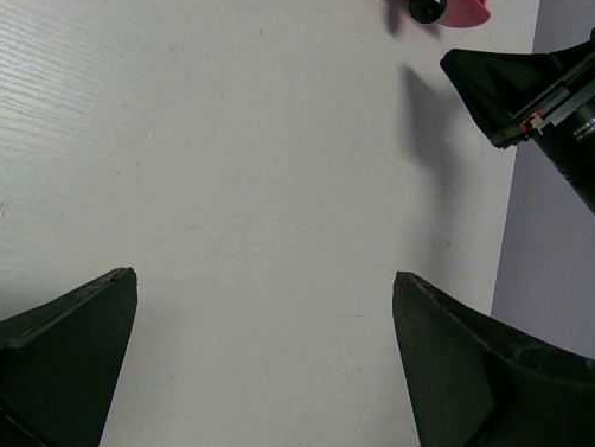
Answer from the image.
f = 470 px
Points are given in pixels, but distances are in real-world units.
What's the distance between point 100,215 and point 523,289?
Answer:
approximately 65.4cm
What's the distance to point 523,289 from the camera position?
Answer:
approximately 70.7cm
Say the depth of point 556,62.
Answer:
approximately 38.3cm
For point 486,349 and point 55,103, whose distance to the camera is larger?
Answer:
point 55,103
What's the z-distance of point 162,214 from the camera?
Answer:
approximately 26.1cm
From where this photo was taken, how far away is point 494,153?
Answer:
approximately 62.0cm
